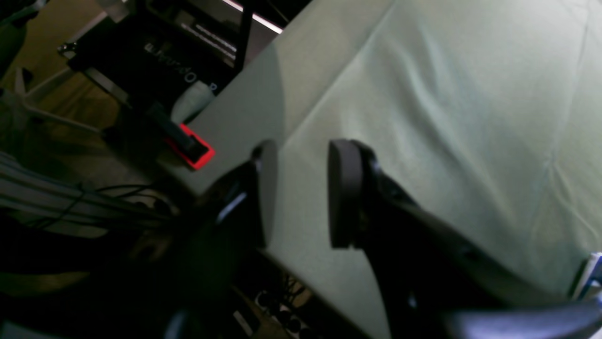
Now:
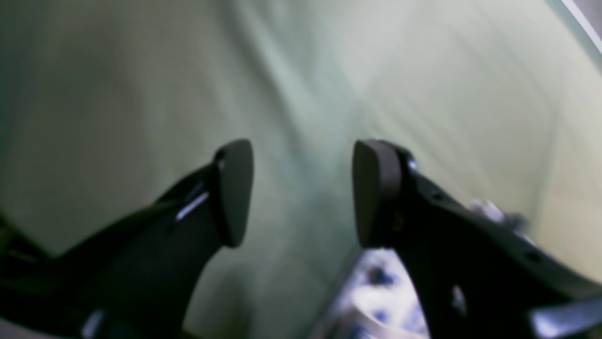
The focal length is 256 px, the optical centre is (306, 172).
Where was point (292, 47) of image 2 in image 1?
[473, 125]
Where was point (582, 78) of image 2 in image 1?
out of view
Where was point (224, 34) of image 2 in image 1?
[415, 119]
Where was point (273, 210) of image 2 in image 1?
hidden
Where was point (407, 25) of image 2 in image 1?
[585, 90]
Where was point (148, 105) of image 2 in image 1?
hidden
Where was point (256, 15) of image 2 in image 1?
[439, 100]
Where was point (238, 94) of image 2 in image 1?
[433, 169]
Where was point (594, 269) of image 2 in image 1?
out of view
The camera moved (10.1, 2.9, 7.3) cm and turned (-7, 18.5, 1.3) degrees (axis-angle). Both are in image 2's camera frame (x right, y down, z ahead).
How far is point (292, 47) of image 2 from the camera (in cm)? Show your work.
In image 1: (473, 125)
Lens distortion: small
With the camera's turn undone = (473, 125) rotated by (7, -18.5, -1.3) degrees = (374, 98)
Shift in x = 374 - 292 = 82 px
Pixels from centre = 374 - 306 = 68 px
Depth = (focal length × move right - pixels from centre × move ahead) / shift = (256 × 10.1 - 68 × 7.3) / 82 = (2585.6 - 496.4) / 82 = 2089.2 / 82 = 25.5 cm
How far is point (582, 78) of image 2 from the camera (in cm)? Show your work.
In image 1: out of view, so can't triangulate
Estimated depth ≈ 37.2 cm
